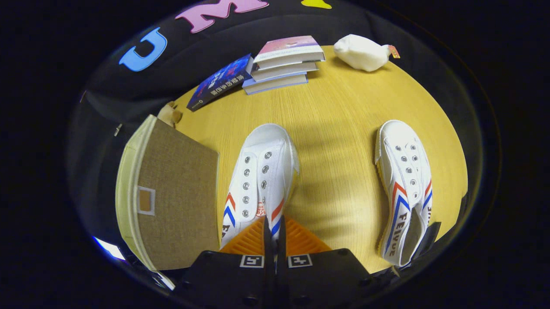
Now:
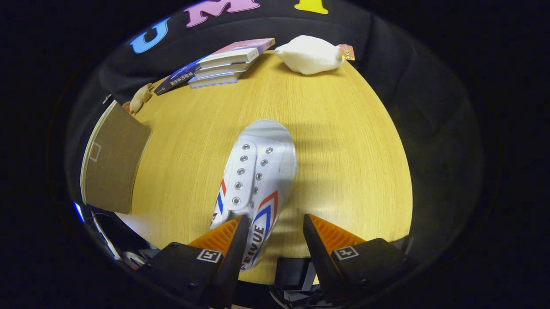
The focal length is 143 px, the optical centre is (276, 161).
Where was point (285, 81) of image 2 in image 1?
[358, 79]
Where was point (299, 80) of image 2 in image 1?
[367, 77]
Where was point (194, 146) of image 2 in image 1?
[317, 158]
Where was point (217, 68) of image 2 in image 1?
[281, 68]
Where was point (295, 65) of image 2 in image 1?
[359, 63]
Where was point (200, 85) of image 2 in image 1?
[260, 89]
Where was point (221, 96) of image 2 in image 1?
[303, 97]
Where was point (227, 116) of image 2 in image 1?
[334, 119]
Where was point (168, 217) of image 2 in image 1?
hidden
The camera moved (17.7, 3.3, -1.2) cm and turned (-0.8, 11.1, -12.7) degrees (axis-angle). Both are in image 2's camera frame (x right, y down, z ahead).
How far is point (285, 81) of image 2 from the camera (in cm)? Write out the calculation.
Same point in image 1: (358, 79)
Lens distortion: too large to triangulate
Estimated depth ≈ 30.6 cm
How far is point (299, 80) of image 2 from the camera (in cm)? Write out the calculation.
Same point in image 1: (367, 77)
Lens distortion: too large to triangulate
Estimated depth ≈ 30.6 cm
